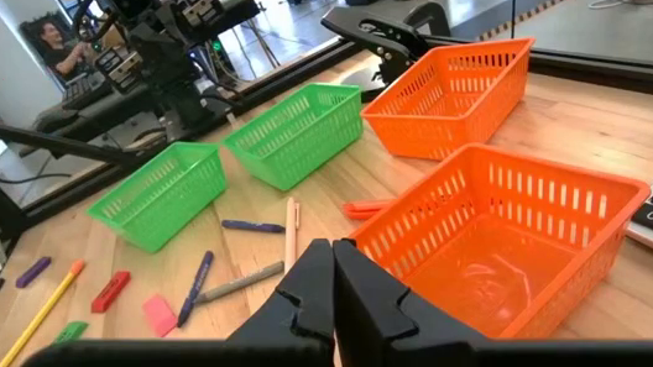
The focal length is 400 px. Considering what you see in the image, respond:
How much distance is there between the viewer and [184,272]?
0.392 metres

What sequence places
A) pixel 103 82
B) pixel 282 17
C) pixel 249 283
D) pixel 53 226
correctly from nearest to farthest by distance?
1. pixel 249 283
2. pixel 53 226
3. pixel 103 82
4. pixel 282 17

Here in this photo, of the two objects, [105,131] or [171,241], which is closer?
[171,241]

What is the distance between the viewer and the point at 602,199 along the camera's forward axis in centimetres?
22.0

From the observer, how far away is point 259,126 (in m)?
0.508

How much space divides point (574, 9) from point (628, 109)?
3.127m

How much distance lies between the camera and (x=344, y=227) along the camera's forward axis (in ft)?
1.192

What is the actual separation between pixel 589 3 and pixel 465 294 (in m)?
3.386

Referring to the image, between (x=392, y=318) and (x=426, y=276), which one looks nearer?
(x=392, y=318)

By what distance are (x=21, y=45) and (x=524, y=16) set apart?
4.745 m

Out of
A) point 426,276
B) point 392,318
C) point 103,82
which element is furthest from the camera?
point 103,82

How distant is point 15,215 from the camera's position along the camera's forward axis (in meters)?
0.646

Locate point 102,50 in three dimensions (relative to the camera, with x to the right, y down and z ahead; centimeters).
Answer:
(-28.2, -16.8, 48.2)

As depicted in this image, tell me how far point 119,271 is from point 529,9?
3.584 meters

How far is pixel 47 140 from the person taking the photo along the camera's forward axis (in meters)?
0.618

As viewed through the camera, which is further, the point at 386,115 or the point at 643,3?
the point at 643,3

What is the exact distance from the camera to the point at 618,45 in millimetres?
2291

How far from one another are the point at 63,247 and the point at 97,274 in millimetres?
144

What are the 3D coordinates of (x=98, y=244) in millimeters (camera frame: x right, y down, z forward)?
(-307, 81, 514)

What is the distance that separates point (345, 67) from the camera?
73.8 centimetres

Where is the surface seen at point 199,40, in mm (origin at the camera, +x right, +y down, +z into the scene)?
(-172, -194, 532)

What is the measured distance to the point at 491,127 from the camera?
386mm

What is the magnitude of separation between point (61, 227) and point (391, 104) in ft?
1.786
